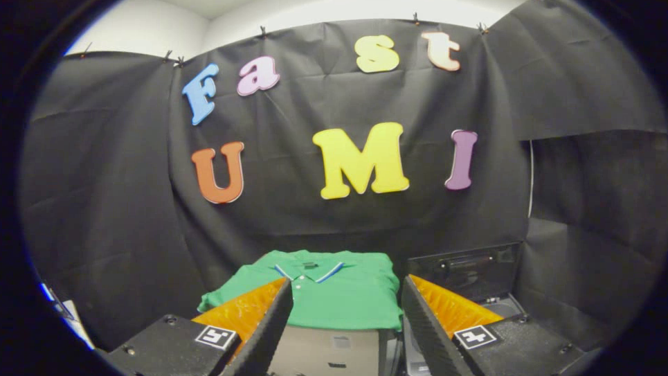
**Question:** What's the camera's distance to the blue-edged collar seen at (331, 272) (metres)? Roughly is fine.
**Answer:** About 0.48 metres.

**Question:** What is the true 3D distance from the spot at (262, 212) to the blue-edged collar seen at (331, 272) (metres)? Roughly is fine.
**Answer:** About 0.56 metres.

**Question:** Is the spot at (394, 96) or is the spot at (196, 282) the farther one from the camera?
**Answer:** The spot at (196, 282).

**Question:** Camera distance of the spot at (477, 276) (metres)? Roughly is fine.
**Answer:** About 0.48 metres.

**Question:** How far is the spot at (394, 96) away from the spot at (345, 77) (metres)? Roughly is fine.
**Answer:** About 0.22 metres.

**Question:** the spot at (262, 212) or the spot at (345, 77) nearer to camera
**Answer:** The spot at (345, 77).

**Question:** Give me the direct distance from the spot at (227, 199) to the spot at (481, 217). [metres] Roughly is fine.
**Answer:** About 1.17 metres.

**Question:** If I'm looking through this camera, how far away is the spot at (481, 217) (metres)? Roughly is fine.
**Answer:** About 0.85 metres.

